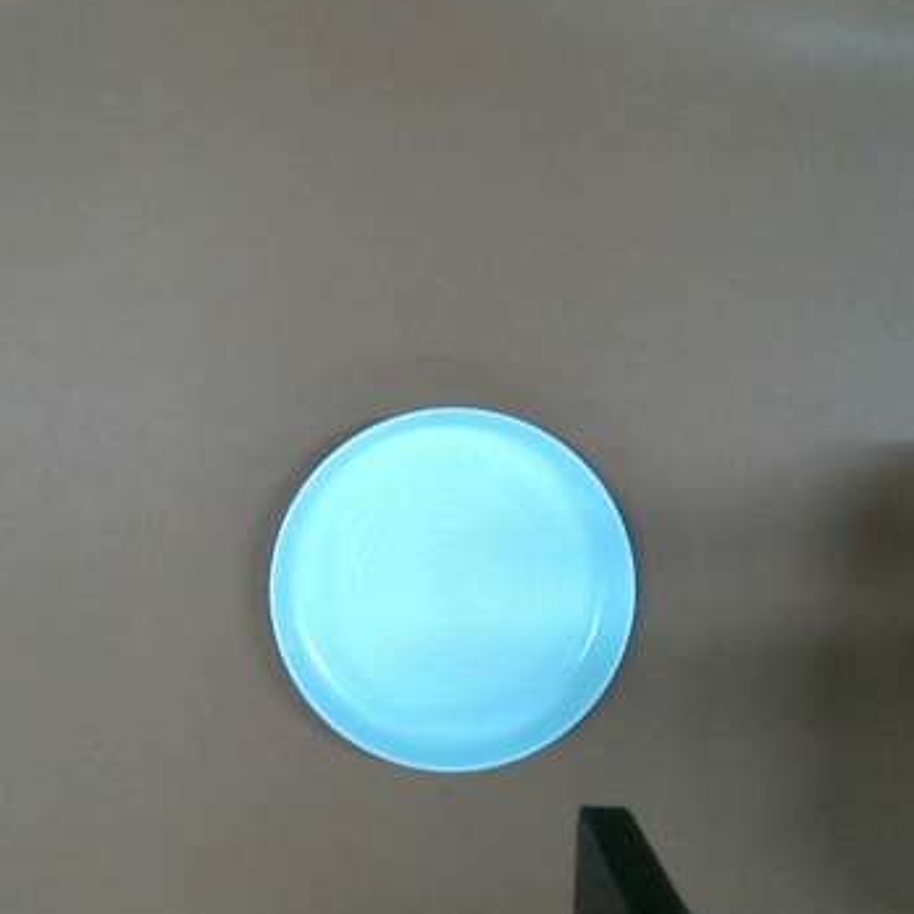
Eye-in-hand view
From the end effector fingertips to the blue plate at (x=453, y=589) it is 375 mm.
